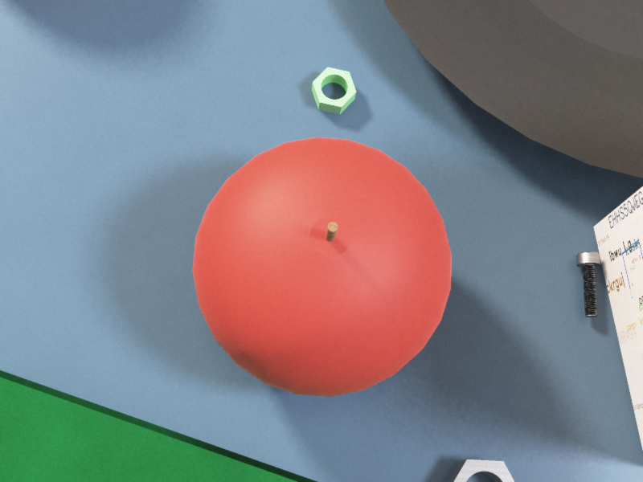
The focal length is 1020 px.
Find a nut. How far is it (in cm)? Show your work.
Pixel: (337, 79)
Edges: (312, 85), (354, 95)
Size in the image = √((354 - 312)² + (95 - 85)²) = 43 px
Real size ≈ 1.4 cm
Depth = focal length · real size / size in the image = 1020 · 1.4 / 43 = 33.2 cm
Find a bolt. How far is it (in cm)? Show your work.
Pixel: (589, 279)
Edges: (588, 251), (588, 316)
Size in the image = 316 - 251 = 65 px
Real size ≈ 2.1 cm
Depth = focal length · real size / size in the image = 1020 · 2.1 / 65 = 33.0 cm
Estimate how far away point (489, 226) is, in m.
0.34
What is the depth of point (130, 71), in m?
0.34
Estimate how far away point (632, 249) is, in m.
0.31
